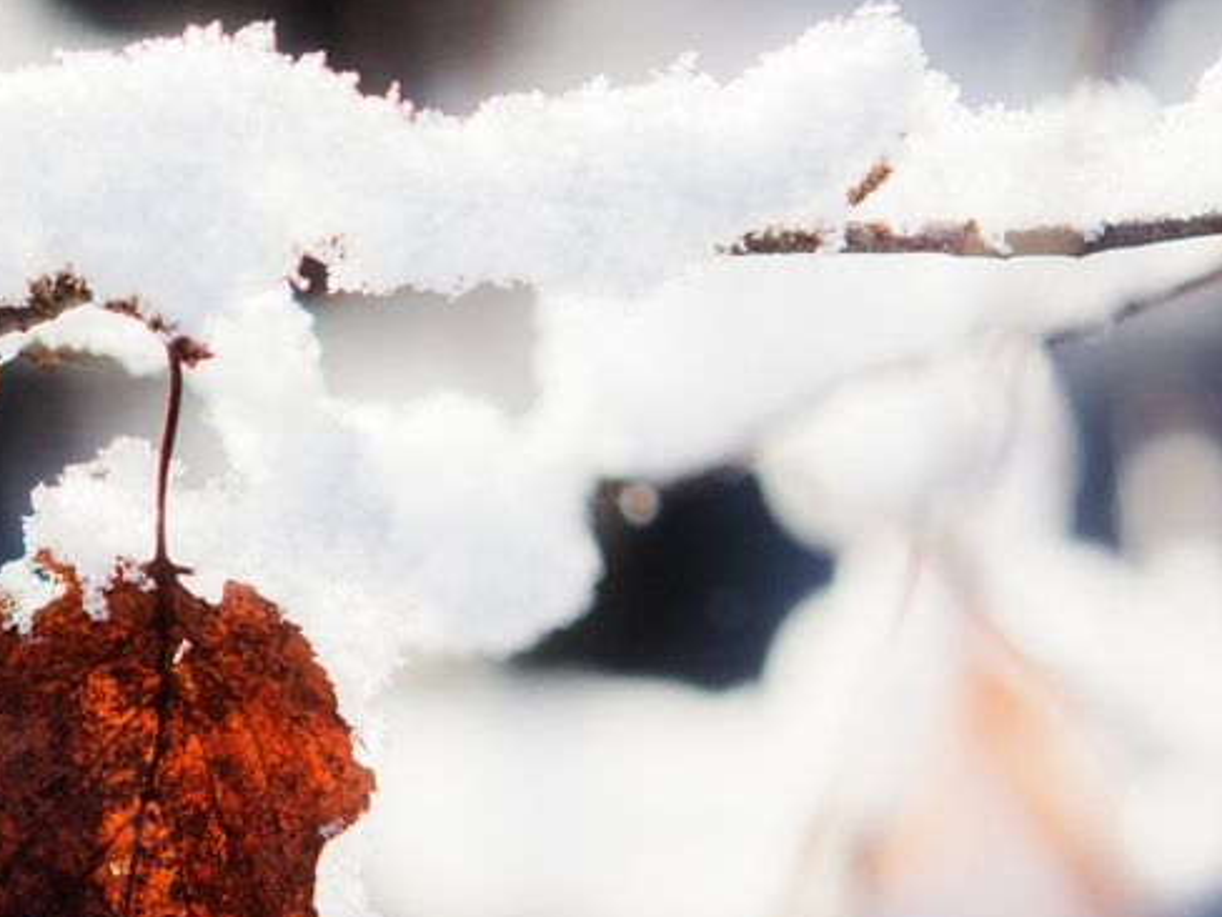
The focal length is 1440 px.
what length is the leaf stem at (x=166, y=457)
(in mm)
18 millimetres
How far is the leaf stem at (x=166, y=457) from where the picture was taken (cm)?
10 centimetres
